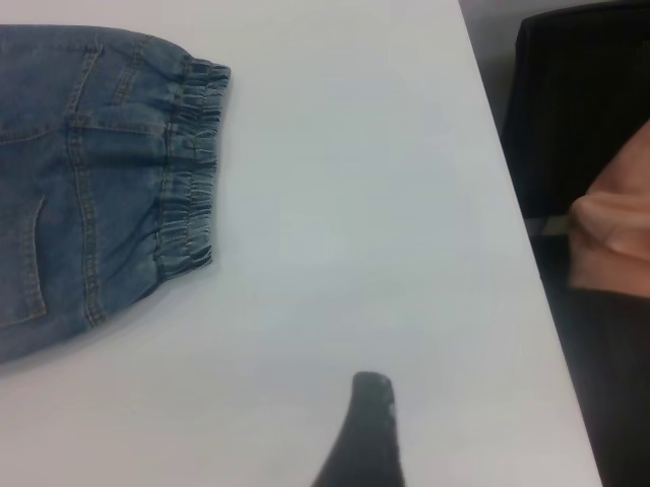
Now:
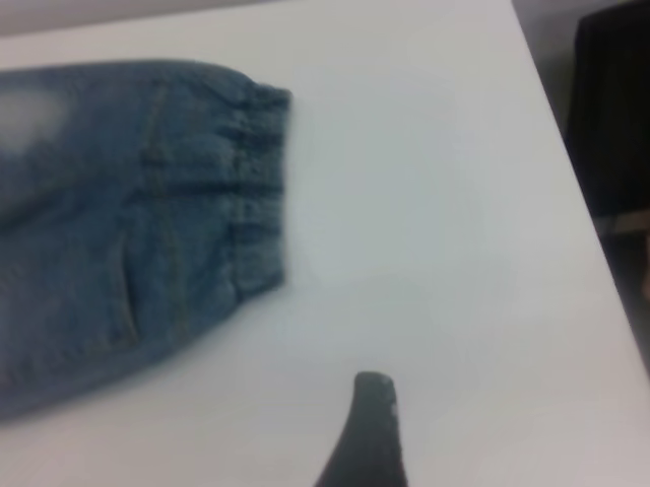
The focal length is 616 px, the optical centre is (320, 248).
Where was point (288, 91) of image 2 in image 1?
[228, 68]
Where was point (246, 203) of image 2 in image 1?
[175, 178]
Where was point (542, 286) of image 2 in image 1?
[471, 277]
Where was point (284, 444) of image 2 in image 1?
[199, 429]
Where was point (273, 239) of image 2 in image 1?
[202, 217]
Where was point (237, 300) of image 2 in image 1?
[158, 278]
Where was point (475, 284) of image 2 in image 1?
[405, 272]
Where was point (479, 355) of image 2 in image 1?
[405, 343]
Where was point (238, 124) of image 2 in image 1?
[171, 97]
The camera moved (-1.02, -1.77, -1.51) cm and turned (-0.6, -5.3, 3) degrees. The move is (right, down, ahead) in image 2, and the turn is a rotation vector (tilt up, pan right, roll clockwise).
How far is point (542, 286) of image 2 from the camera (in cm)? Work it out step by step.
Same point in image 1: (471, 277)
Lens distortion: small
With the camera's turn undone = (471, 277) rotated by (0.6, 5.3, -3) degrees = (534, 262)
Disparity in y = 262 - 286 = -24 px
Pixels from centre = 262 - 248 = 14 px
Depth = (focal length * move down - pixels from centre * move ahead) / disparity = (616 * (-1.77) - 14 * (-1.51)) / (-24) = (-1090.32 - (-21.14)) / (-24) = -1069.18 / (-24) = 44.5 cm
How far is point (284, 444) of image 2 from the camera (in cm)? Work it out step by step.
Same point in image 1: (199, 429)
Lens distortion: small
With the camera's turn undone = (199, 429) rotated by (0.6, 5.3, -3) degrees = (267, 424)
Disparity in y = 424 - 444 = -20 px
Pixels from centre = 424 - 248 = 176 px
Depth = (focal length * move down - pixels from centre * move ahead) / disparity = (616 * (-1.77) - 176 * (-1.51)) / (-20) = (-1090.32 - (-265.76)) / (-20) = -824.56 / (-20) = 41.2 cm
